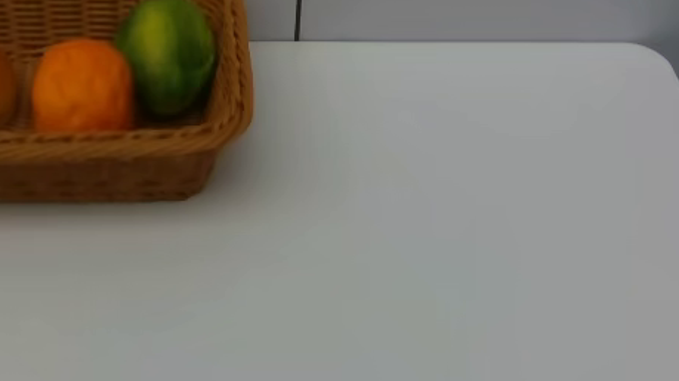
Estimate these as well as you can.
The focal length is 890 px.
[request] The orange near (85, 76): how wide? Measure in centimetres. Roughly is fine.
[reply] About 5 centimetres
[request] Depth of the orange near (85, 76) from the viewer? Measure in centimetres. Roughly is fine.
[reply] About 50 centimetres
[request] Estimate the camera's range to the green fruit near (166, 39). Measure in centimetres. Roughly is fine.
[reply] About 54 centimetres
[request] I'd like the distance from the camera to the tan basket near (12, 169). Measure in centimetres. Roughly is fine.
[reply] About 50 centimetres
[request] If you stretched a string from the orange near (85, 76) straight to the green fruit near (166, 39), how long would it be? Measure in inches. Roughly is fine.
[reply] About 3 inches
